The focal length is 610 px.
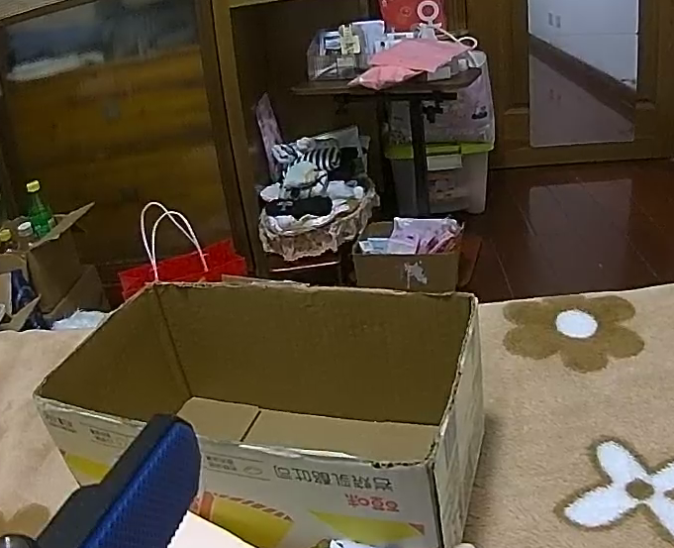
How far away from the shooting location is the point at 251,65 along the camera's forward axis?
56.65 inches

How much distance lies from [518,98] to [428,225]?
773mm

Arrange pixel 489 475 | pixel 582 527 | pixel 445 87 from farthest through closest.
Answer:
pixel 445 87 > pixel 489 475 > pixel 582 527

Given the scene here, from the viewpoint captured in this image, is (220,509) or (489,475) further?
(489,475)

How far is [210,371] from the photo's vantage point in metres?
0.47

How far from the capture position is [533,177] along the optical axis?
2.00 meters

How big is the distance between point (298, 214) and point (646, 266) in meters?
0.89

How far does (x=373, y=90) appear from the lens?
4.129ft

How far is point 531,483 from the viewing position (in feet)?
1.16

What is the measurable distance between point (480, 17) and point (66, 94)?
1280 millimetres

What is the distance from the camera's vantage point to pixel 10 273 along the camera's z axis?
1077 mm

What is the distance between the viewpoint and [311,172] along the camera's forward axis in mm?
1439

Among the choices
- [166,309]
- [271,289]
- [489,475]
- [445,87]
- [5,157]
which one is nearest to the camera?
[489,475]

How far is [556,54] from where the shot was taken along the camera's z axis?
1.89m

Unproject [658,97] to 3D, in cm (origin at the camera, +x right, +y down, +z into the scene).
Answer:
(112.4, -63.0, 188.7)

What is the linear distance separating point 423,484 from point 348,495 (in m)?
0.04

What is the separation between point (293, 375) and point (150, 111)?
4.122ft

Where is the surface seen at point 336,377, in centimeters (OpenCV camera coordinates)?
(-0.2, 7.3, 43.0)

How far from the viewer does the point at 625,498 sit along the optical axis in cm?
32.2

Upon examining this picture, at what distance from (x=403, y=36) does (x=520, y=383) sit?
3.634 feet

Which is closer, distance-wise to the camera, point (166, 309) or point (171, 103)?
point (166, 309)

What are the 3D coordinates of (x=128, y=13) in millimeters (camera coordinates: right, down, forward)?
(-564, -649, 1413)

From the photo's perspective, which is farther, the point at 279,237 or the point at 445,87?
the point at 279,237
